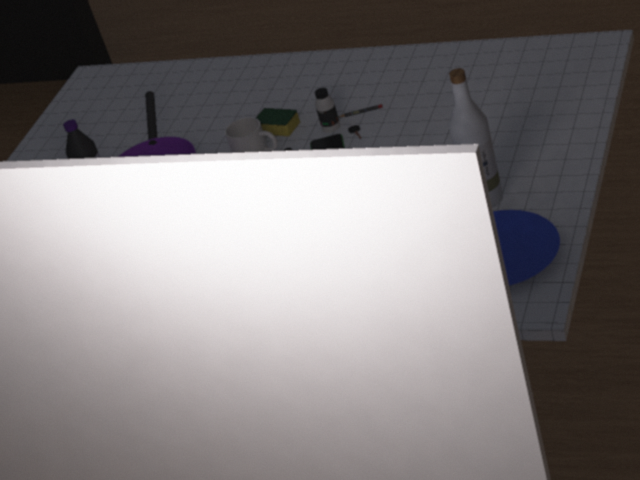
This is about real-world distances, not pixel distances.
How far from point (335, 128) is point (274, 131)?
0.477ft

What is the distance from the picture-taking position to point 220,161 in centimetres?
198.1

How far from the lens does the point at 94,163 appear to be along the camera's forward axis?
2.066 meters

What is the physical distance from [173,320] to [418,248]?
474 millimetres

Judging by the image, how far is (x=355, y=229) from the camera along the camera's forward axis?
1.990 m

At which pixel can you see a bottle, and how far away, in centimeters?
[326, 111], 306.9 centimeters

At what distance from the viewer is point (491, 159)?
8.782 feet

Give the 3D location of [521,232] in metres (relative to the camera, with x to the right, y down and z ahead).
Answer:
(0.388, -0.014, 2.639)

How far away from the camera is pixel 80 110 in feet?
11.418

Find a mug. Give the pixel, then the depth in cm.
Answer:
[248,136], 302.9 cm

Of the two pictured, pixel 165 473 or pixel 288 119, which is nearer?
pixel 165 473

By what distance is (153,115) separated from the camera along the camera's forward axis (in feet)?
10.183

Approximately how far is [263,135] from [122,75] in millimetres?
686

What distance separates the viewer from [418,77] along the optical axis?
125.87 inches

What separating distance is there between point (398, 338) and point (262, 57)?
1.510 meters

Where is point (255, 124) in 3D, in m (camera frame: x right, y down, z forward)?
(-0.146, -0.261, 3.089)

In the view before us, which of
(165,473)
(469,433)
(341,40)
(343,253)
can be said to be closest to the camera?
(343,253)

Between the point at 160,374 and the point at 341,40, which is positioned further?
the point at 341,40

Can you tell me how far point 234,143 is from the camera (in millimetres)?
3044
